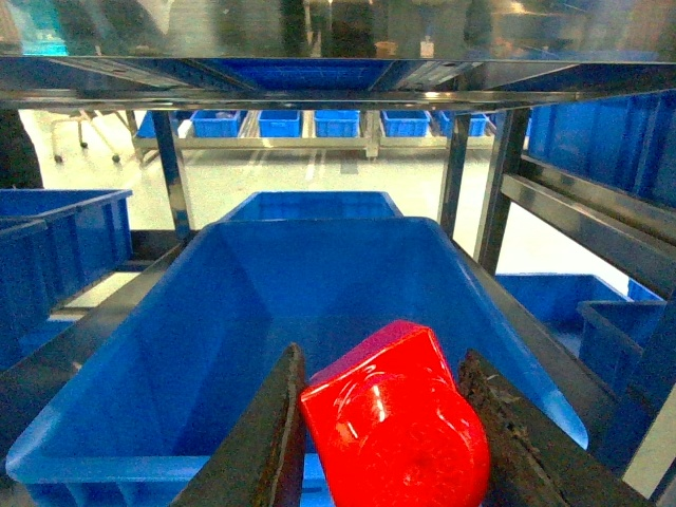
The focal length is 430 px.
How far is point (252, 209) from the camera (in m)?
0.930
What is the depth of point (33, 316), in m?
0.706
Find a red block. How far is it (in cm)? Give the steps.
Position in the image: (399, 440)
Edges: (319, 455), (467, 403)
Size in the image = sqrt((467 - 319)**2 + (455 - 403)**2) = 157 px
True size ~ 2.8 cm
Distance from the camera = focal length * true size / size in the image = 430 * 2.8 / 157 = 7.7 cm
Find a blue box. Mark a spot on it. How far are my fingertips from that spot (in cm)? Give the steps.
Where the fingertips would meet: pixel (381, 360), depth ~ 10.1 cm
Blue box: pixel (264, 205), depth ~ 103.8 cm
Forward = object depth - fingertip depth = 103.8 - 10.1 = 93.7 cm
Right of the fingertips ~ -20.3 cm
Down from the fingertips ~ -16.7 cm
Straight-line distance = sqrt(forward**2 + right**2 + down**2) = sqrt(93.7**2 + (-20.3)**2 + (-16.7)**2) = 97.3 cm
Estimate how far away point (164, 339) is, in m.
0.403
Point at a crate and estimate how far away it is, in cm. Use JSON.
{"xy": [151, 406], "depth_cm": 37.0}
